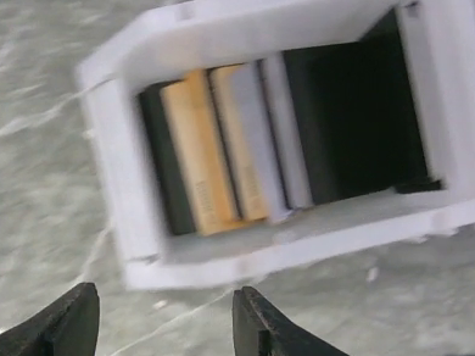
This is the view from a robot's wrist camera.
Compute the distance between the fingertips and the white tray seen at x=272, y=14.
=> 139 mm
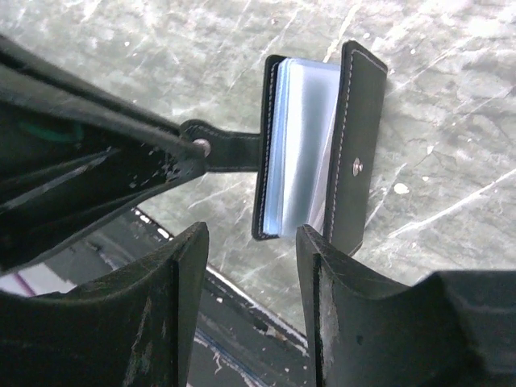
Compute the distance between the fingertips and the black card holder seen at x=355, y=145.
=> 63 mm
